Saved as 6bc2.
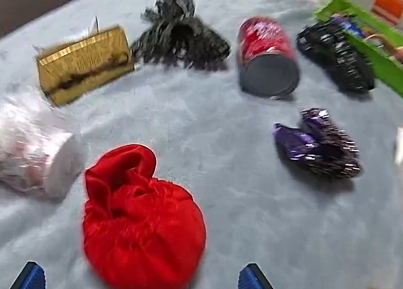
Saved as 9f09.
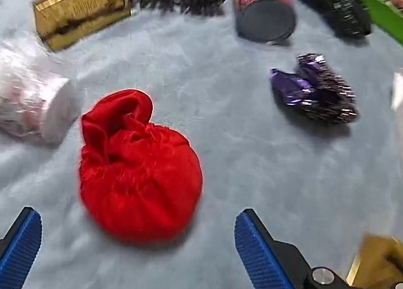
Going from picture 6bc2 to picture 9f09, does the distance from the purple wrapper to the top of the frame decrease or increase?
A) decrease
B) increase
A)

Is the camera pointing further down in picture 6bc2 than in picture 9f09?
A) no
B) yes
A)

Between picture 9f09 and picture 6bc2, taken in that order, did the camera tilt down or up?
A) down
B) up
B)

